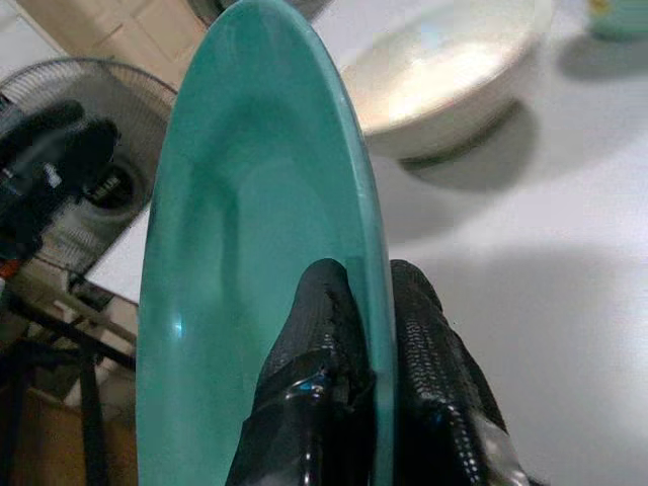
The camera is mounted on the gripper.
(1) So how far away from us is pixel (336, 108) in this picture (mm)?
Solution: 75
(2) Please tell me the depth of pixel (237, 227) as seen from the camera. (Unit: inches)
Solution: 7.1
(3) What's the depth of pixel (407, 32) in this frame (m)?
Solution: 0.324
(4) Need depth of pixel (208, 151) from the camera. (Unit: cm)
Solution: 18.5
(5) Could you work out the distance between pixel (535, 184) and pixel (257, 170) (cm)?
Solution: 16.0
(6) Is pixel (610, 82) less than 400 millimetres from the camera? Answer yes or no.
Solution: yes
